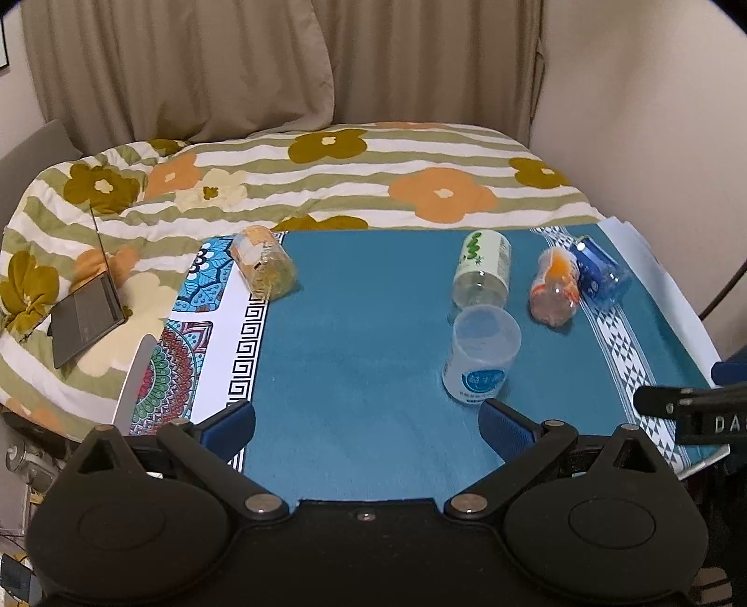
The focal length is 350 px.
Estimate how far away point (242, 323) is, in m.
0.38
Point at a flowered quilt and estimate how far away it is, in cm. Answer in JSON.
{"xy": [420, 187], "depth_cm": 89.8}
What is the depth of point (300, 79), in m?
1.07
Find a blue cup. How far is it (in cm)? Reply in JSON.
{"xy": [601, 272], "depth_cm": 35.3}
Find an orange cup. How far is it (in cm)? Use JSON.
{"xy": [555, 286], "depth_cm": 33.6}
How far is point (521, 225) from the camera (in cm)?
77.9
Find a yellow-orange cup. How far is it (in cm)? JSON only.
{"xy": [263, 261], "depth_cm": 36.4}
